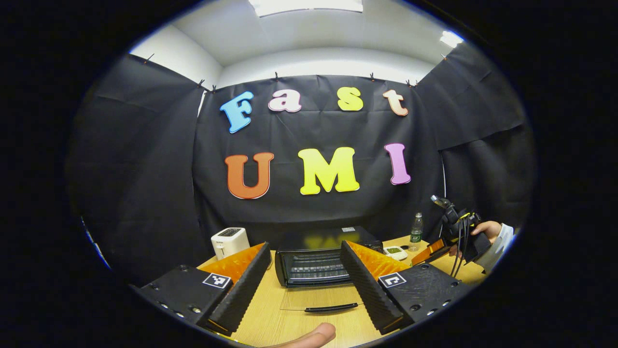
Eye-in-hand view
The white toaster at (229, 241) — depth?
54.7 cm

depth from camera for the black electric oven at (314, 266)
52.2 cm

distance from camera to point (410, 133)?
87.2 cm

